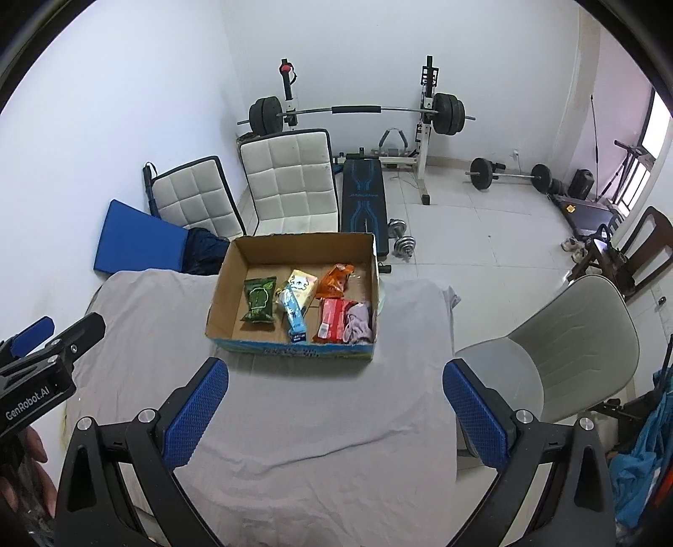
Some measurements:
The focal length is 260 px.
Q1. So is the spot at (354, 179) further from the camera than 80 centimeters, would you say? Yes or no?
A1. yes

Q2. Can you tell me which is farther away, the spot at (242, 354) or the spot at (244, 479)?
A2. the spot at (242, 354)

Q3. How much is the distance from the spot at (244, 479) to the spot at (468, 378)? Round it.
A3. approximately 52 centimeters

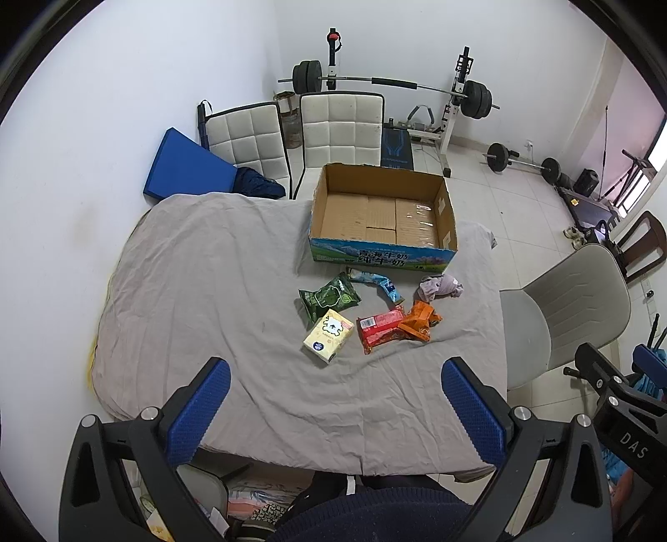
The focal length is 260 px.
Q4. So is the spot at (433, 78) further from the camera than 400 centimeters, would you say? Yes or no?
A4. no

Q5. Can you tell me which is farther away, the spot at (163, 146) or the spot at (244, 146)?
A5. the spot at (244, 146)

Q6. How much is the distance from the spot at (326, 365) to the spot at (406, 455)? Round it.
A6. approximately 26 centimeters

